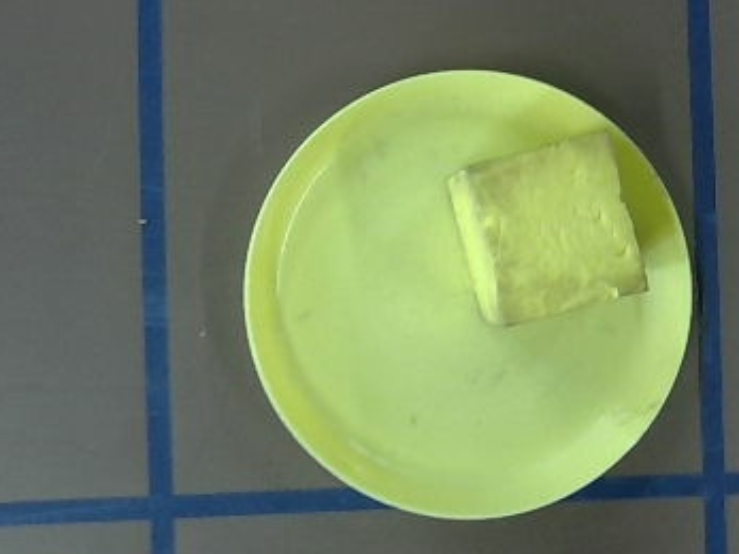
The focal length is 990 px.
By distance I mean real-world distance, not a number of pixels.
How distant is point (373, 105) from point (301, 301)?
8.8 cm

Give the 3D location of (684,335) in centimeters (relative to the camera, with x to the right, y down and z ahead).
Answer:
(13.6, 2.5, 42.2)

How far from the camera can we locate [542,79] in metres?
0.425

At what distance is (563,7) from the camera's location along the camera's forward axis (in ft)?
1.388

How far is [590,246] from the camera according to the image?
40.2 centimetres

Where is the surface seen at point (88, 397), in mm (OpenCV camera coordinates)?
(-119, 51, 425)

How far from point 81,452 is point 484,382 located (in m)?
0.173

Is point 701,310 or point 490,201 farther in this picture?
point 701,310

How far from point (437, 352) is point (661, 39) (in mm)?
170

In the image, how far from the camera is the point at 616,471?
1.424ft

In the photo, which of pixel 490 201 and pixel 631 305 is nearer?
pixel 490 201

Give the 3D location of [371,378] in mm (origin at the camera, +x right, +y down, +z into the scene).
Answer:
(1, 43, 421)

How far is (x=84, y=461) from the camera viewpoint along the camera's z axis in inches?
16.80

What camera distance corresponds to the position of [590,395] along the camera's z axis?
1.398 feet

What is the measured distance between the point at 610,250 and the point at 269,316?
0.143 meters

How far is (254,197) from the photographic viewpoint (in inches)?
16.66

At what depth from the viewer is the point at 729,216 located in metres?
0.430

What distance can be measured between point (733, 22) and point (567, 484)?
0.215m

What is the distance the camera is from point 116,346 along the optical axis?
0.425 metres

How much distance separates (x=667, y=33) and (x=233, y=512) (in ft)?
0.923
